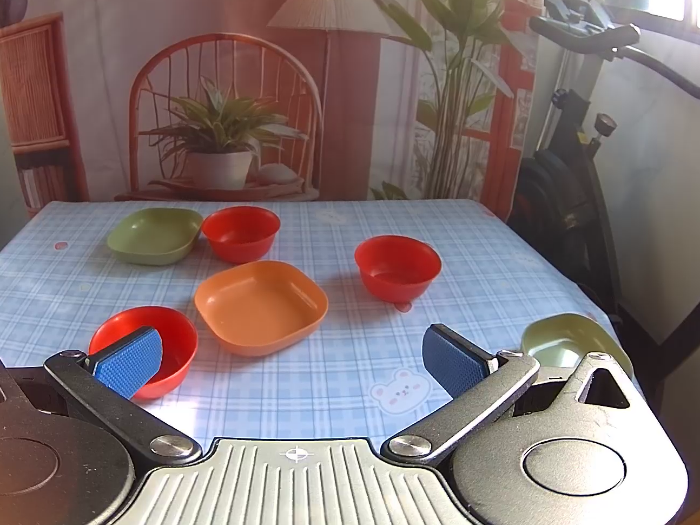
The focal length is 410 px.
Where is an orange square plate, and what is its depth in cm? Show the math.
Location: (260, 306)
Endpoints: (211, 331), (312, 280)
Span in the image = √((312 - 211)² + (331 - 280)²) = 113 px
True span ≈ 14.1 cm
Depth = focal length × true span / span in the image = 410 × 14.1 / 113 = 51.2 cm
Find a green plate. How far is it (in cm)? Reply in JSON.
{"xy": [153, 234], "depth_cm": 65.3}
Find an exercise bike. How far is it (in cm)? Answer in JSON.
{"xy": [581, 157], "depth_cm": 75.9}
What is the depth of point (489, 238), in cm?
65.9
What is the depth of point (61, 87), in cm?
72.7
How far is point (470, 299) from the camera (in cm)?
52.0
